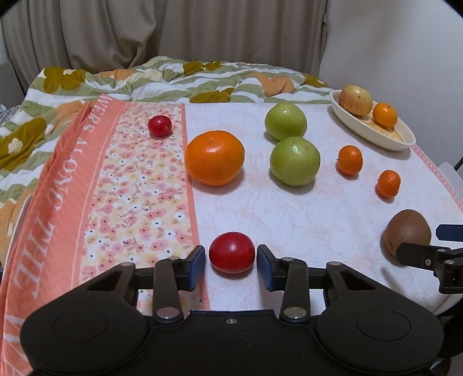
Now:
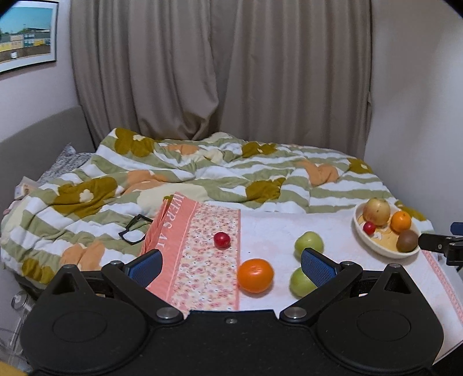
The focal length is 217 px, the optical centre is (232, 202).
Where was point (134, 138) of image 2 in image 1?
[64, 73]
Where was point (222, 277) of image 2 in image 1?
[163, 172]
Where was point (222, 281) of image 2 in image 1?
[164, 177]
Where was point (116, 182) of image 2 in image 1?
[45, 122]
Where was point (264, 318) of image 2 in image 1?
on the gripper
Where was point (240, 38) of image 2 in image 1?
out of view
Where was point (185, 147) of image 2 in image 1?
[120, 72]
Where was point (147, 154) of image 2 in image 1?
[77, 85]
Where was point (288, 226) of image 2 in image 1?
[249, 109]
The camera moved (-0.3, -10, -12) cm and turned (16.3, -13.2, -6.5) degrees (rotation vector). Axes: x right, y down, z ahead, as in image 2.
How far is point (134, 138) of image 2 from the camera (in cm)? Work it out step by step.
Match in image 1: (64, 73)
Lens distortion: too large to triangulate
Depth by eye ~ 106.5 cm
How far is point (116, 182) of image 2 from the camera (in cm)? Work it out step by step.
Match in image 1: (45, 122)
Lens distortion: too large to triangulate
Depth by eye ~ 89.9 cm
